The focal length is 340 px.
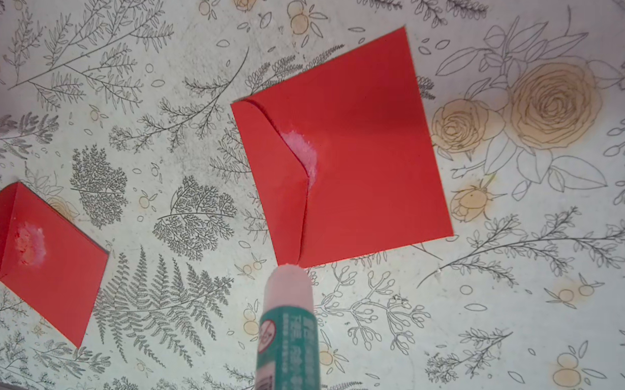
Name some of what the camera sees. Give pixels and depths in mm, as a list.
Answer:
- glue stick (286, 371): 83 mm

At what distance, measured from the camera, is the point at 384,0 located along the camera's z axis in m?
0.184

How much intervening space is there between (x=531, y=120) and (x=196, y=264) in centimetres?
21.2

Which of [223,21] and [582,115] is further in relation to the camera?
[223,21]

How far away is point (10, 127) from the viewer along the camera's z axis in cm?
26.6

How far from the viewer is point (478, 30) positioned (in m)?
0.176

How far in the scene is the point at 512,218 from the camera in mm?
182

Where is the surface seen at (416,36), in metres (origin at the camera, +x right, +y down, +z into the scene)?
(0.051, -0.073, 0.183)

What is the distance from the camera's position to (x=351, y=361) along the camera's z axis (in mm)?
215

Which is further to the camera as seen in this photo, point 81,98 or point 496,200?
point 81,98

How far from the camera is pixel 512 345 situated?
18.8 cm

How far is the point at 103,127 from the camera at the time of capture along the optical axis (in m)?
0.242

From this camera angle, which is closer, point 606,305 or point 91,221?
point 606,305

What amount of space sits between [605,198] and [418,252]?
8.6 cm

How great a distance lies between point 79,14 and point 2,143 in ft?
0.430

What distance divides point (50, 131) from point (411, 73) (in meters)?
0.265

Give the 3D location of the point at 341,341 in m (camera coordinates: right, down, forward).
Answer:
(0.017, 0.088, 0.215)

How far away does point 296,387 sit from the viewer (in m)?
0.080
